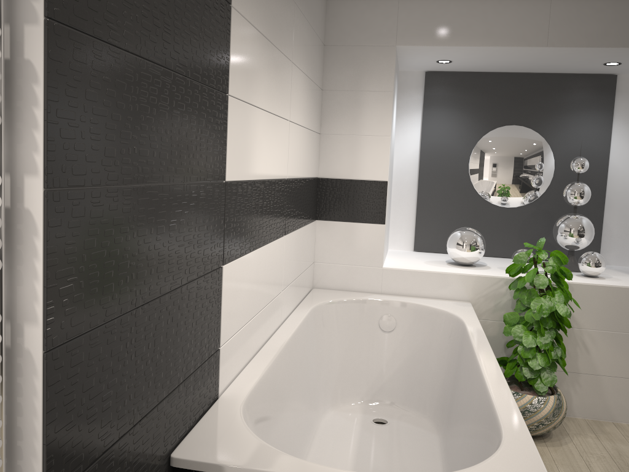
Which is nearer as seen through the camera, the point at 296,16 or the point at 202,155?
the point at 202,155

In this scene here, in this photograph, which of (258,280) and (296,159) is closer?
(258,280)

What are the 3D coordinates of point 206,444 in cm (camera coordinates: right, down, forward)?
(-31, 64, 153)

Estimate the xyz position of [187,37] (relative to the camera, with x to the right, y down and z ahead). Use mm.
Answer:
(-332, -471, 1423)

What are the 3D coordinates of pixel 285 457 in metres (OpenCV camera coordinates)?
(-0.08, 0.65, 1.48)

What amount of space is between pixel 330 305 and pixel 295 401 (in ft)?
2.60

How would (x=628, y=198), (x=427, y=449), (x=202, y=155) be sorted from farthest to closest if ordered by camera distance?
1. (x=628, y=198)
2. (x=427, y=449)
3. (x=202, y=155)

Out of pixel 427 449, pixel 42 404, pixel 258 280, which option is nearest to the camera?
pixel 42 404

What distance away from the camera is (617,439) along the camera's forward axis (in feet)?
10.2

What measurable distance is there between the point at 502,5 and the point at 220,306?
257 cm

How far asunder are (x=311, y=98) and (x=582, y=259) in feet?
6.65

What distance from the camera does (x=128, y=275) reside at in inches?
47.1

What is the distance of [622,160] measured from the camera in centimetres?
399

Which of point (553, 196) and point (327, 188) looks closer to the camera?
point (327, 188)

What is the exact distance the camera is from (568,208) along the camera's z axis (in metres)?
4.06

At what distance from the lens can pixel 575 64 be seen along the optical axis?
3.67 m

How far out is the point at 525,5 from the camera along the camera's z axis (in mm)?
3240

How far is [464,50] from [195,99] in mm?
2427

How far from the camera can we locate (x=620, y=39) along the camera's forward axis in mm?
3164

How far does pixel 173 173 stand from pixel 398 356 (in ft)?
7.71

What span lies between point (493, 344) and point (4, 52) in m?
3.20

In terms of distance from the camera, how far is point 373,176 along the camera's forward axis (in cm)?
348

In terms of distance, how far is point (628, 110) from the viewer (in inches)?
156
